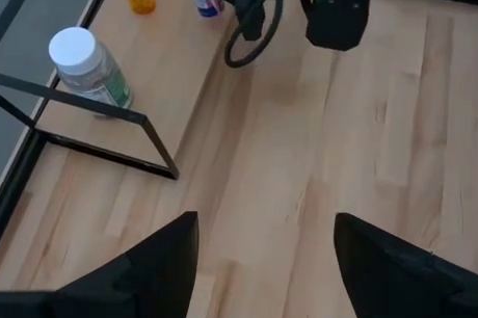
The real width of the white cap @ (76, 51) is roughly 4.8 cm.
The range from the camera to the white cap @ (76, 51) is 35.2 cm.
